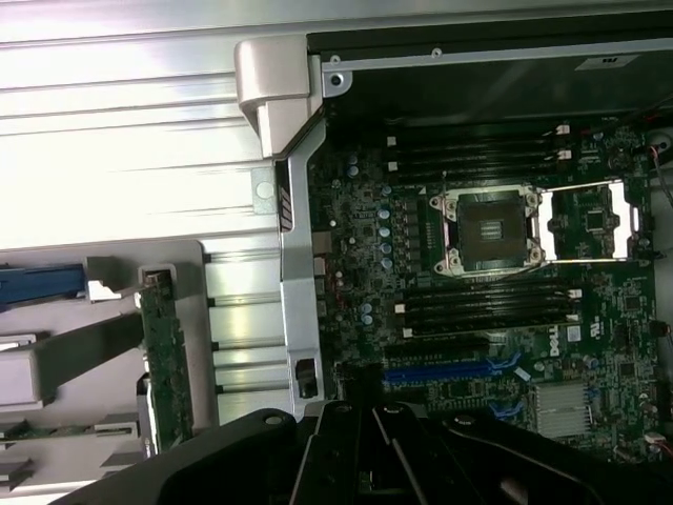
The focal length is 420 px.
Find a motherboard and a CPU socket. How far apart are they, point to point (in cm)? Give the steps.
Motherboard: pixel (485, 270), depth ≈ 35.2 cm
CPU socket: pixel (491, 226), depth ≈ 35.1 cm
Gap in the image plane ≈ 3.8 cm
Depth gap = 35.2 − 35.1 = 0.1 cm
Total distance = √(gap in the image plane² + depth gap²) = √(3.8² + 0.1²) = 3.8 cm
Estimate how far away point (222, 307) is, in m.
0.37
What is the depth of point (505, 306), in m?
0.35
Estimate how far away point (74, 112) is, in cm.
36.4
